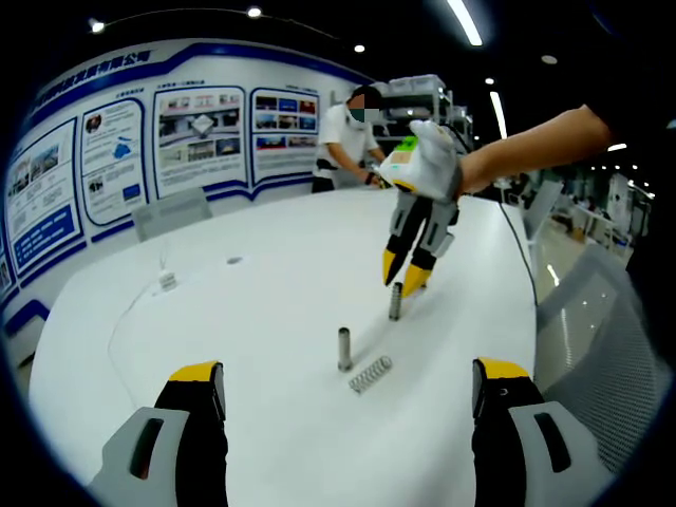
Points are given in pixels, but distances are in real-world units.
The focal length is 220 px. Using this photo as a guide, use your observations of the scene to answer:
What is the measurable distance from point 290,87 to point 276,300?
2.674m

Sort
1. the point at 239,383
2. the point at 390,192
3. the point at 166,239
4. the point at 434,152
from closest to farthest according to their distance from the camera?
the point at 434,152 → the point at 239,383 → the point at 166,239 → the point at 390,192

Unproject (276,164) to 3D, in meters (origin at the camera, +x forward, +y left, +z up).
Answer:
(2.259, 0.759, 1.052)

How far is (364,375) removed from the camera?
0.216 m

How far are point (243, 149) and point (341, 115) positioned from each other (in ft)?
3.913

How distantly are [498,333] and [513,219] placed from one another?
0.938 m

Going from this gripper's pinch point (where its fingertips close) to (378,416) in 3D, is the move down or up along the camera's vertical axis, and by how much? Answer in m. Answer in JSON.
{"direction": "down", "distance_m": 0.091}

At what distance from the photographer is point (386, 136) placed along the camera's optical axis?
2237 millimetres

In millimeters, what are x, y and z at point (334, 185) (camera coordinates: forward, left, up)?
(1587, 74, 539)

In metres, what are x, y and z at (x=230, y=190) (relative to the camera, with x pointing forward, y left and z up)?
(1.970, 1.139, 0.683)

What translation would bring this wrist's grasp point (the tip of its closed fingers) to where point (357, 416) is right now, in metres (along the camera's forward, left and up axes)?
(0.058, -0.009, -0.091)

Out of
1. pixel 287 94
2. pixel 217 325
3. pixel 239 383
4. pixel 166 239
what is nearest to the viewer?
pixel 239 383

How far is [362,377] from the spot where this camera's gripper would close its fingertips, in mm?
120

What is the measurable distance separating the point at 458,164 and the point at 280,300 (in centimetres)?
31.8

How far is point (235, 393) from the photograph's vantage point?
187mm

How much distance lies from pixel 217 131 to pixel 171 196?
51.57 inches

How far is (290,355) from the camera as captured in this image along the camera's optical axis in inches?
9.68

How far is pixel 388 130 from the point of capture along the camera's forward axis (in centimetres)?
222.4

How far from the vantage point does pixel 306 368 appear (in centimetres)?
22.9

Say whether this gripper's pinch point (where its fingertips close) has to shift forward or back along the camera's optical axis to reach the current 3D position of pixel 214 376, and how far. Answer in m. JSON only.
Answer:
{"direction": "back", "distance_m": 0.036}

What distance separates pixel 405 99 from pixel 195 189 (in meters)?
2.505

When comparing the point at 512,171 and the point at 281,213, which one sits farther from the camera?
the point at 281,213

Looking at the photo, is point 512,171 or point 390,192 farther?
point 390,192

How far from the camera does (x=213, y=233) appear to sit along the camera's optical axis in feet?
2.232

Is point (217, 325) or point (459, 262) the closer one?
point (217, 325)

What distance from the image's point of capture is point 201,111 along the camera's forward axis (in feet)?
4.614

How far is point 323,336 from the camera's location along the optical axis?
10.87 inches
